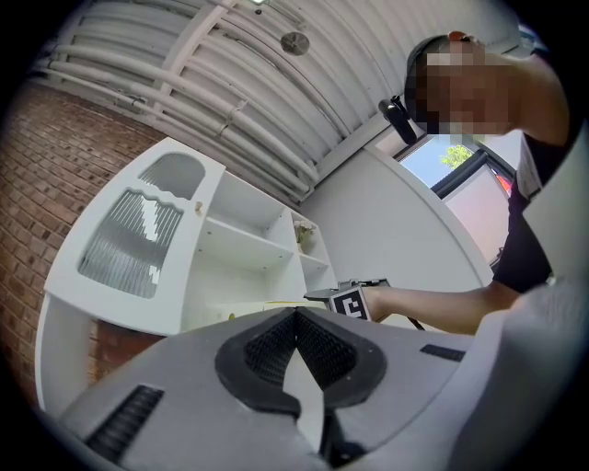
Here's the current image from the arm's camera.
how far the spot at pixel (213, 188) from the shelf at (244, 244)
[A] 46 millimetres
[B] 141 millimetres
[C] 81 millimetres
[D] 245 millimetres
D
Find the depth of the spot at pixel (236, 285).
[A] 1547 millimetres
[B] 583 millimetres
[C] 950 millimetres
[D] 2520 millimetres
B
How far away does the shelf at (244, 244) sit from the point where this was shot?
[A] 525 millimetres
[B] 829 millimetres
A
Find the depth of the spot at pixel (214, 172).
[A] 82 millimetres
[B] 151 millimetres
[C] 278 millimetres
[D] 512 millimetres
D
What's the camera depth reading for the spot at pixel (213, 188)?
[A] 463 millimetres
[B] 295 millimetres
A
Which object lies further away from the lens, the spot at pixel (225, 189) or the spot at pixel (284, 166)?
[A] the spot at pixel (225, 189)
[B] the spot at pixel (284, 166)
B
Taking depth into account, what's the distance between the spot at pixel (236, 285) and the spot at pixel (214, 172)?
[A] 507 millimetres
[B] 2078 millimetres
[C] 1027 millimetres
A
